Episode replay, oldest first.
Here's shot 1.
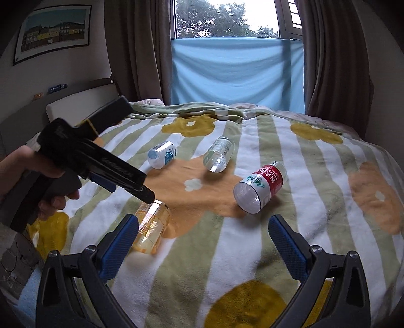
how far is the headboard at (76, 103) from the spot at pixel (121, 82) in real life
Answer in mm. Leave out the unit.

458

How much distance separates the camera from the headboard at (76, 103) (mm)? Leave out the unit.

738

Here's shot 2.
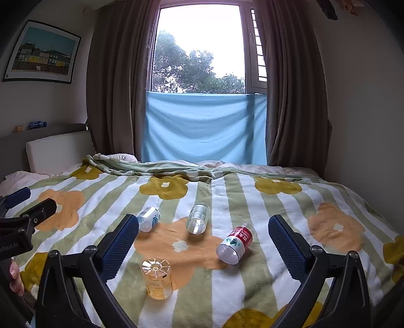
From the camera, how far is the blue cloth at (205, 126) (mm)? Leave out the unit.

1272

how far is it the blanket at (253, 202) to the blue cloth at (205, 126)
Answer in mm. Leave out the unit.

863

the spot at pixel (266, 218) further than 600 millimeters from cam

No

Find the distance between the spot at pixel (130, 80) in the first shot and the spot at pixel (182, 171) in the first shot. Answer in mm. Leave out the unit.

1142

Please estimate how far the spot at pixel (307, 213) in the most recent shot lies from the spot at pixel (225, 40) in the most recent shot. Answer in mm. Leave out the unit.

1521

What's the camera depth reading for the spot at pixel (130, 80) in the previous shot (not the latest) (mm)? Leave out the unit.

1041

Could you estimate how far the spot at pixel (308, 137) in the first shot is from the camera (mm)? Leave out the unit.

470

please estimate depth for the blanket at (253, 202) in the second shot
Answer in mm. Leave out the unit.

597

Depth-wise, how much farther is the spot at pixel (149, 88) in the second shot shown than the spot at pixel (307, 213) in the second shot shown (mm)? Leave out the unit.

691

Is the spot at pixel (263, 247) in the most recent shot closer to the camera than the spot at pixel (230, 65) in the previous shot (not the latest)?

Yes

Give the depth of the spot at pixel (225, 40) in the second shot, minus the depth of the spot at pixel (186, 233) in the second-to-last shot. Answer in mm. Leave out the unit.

801

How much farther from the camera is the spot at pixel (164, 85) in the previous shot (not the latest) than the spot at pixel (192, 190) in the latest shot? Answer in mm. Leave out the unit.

349

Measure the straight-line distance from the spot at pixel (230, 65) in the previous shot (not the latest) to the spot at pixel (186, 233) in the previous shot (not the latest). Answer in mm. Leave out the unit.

1198

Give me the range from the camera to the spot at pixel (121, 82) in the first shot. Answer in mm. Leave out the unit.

1041

